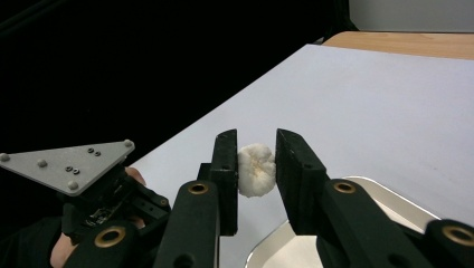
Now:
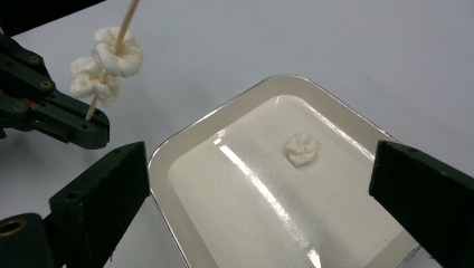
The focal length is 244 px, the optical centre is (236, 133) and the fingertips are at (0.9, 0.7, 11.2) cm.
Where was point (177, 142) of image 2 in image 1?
[262, 249]
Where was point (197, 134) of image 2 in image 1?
[277, 241]
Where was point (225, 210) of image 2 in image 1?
out of view
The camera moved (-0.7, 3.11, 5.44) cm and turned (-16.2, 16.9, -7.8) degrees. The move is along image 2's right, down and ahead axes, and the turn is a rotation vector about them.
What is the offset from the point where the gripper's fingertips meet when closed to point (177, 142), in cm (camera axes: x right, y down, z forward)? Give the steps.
Same point in image 1: (262, 249)
Lens distortion: small
With the camera's turn undone = (262, 249) rotated by (16.2, -16.9, 7.8) degrees = (179, 171)
Shift in y = 171 − 142 = 29 px
Pixels from centre = 171 − 133 = 38 px
Depth = (focal length × move down − pixels from centre × move ahead) / shift = (244 × 3.11 − 38 × 5.44) / 29 = (758.84 − 206.72) / 29 = 552.12 / 29 = 19.0 cm
Right of the camera = (x − centre x) × depth / focal length = (177 − 236) × 19.0 / 244 = -4.6 cm
Down from the camera = (y − centre y) × depth / focal length = (142 − 133) × 19.0 / 244 = 0.7 cm
Offset = (right, down, depth) − fingertips = (-4.6, 0.7, 19.0) − (0.9, 0.7, 11.2) = (-5.5, 0.0, 7.8) cm
Between the fingers? no
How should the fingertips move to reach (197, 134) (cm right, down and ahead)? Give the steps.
Same point in image 1: (277, 241)
Lens distortion: small
With the camera's turn undone = (277, 241) rotated by (16.2, -16.9, 7.8) degrees = (194, 165)
Shift in y = 165 − 134 = 31 px
Pixels from centre = 165 − 133 = 32 px
Depth = (focal length × move down − pixels from centre × move ahead) / shift = (244 × 3.11 − 32 × 5.44) / 31 = (758.84 − 174.08) / 31 = 584.76 / 31 = 18.9 cm
Right of the camera = (x − centre x) × depth / focal length = (197 − 236) × 18.9 / 244 = -3.0 cm
Down from the camera = (y − centre y) × depth / focal length = (134 − 133) × 18.9 / 244 = 0.1 cm
Offset = (right, down, depth) − fingertips = (-3.0, 0.1, 18.9) − (0.9, 0.7, 11.2) = (-3.9, -0.6, 7.7) cm
Between the fingers? no
